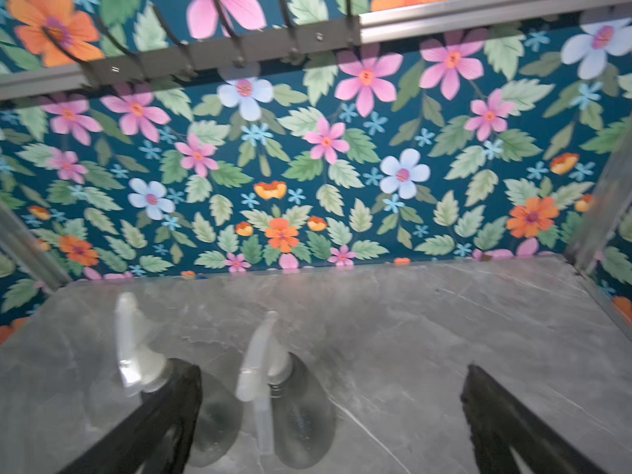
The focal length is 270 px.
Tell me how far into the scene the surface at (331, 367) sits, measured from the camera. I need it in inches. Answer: 16.4 inches
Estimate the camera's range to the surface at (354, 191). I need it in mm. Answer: 495 millimeters
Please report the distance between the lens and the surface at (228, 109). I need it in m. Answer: 0.437 meters
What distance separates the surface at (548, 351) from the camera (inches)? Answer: 15.0 inches
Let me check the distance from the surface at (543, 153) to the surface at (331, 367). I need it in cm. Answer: 46.6 centimeters
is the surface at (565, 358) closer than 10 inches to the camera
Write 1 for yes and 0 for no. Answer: 0
